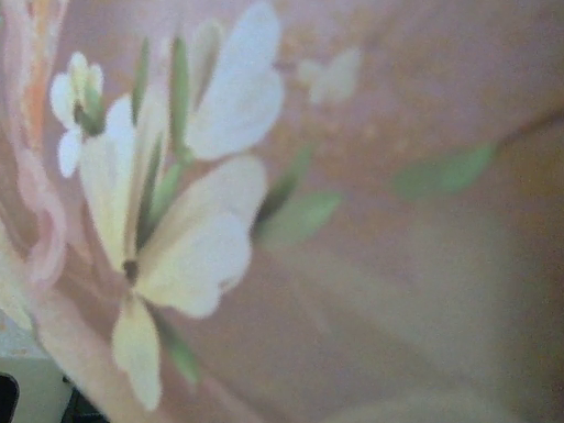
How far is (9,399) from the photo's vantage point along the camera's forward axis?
0.13m

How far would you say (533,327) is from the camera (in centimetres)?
5.2

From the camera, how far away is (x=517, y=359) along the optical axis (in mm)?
52

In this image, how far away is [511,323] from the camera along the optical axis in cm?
5.3

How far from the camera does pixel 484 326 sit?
0.05 metres

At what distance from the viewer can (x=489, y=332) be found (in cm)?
5.3

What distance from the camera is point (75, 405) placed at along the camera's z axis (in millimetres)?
146

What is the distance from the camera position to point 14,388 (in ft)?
0.45
